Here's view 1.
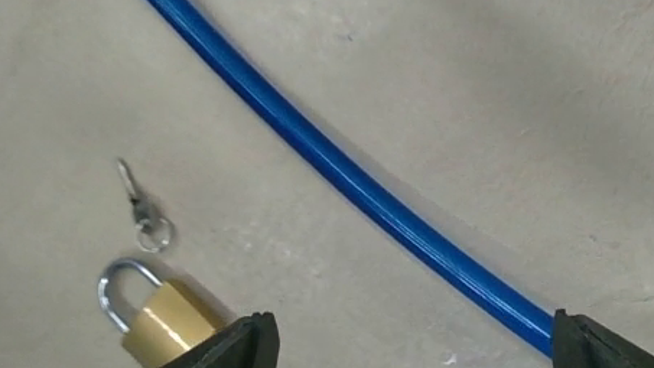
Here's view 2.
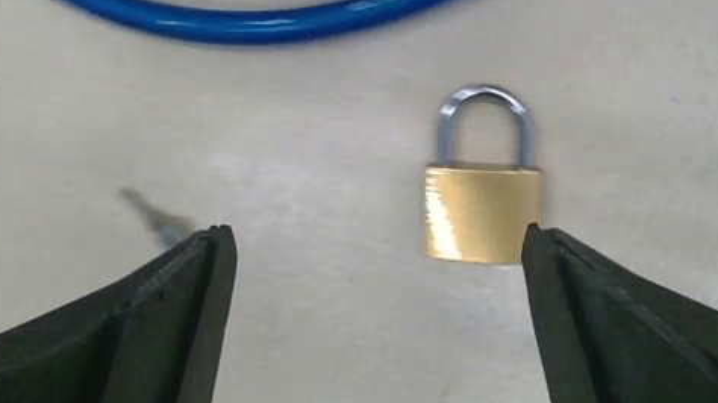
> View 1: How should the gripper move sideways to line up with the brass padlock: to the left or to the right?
left
